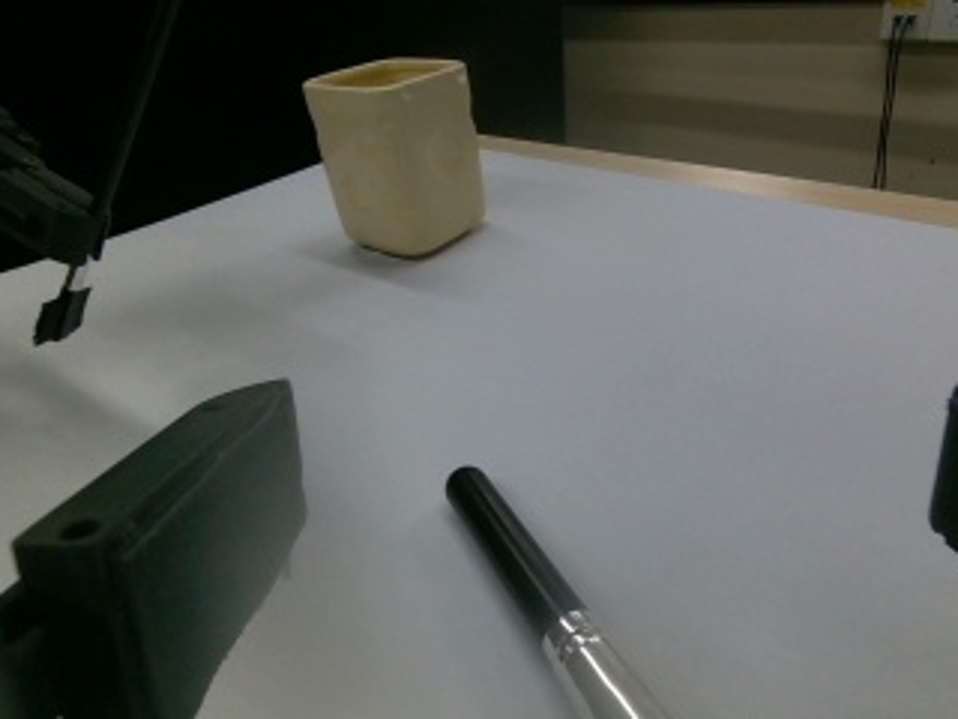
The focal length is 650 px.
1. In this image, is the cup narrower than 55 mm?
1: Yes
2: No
2
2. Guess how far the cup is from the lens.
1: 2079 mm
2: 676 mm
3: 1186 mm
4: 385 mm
4
